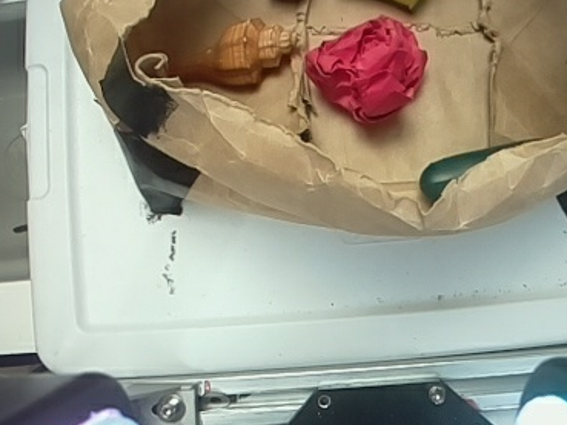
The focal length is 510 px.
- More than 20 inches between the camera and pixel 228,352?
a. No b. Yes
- a
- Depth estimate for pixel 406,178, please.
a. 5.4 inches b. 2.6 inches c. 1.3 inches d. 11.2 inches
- d
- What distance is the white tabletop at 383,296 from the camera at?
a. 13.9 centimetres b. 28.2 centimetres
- b
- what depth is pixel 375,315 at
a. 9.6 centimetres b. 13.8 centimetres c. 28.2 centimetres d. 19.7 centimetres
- c
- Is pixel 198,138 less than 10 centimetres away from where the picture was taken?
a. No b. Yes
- a
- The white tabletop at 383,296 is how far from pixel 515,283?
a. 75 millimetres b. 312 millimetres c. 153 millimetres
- a
